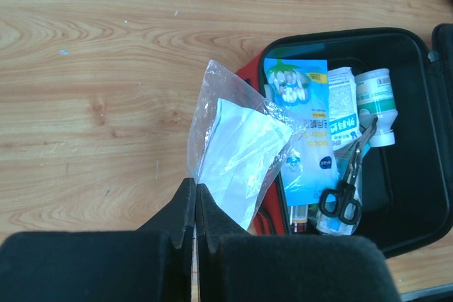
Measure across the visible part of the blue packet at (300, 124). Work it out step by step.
Actual size ≈ 17.3 cm
Endpoints: (294, 59), (308, 203)
Size in pixels = √((308 - 294)² + (203 - 59)²) = 145 px
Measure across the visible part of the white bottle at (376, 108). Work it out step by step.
Actual size ≈ 9.9 cm
Endpoints: (369, 72), (384, 145)
Size in pixels = √((384 - 369)² + (145 - 72)²) = 75 px
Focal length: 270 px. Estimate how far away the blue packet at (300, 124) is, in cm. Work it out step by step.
Depth = focal length · actual size / size in pixels = 270 · 17.3 / 145 = 32.2 cm
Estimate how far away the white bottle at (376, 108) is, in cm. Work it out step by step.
Depth = focal length · actual size / size in pixels = 270 · 9.9 / 75 = 35.6 cm
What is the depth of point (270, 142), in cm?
17.0
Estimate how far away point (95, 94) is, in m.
0.321
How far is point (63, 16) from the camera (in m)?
0.316
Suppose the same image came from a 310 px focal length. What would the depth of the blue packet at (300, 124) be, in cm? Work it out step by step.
Depth = focal length · actual size / size in pixels = 310 · 17.3 / 145 = 37.0 cm
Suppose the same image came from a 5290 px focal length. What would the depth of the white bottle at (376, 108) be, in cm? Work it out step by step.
Depth = focal length · actual size / size in pixels = 5290 · 9.9 / 75 = 698.3 cm
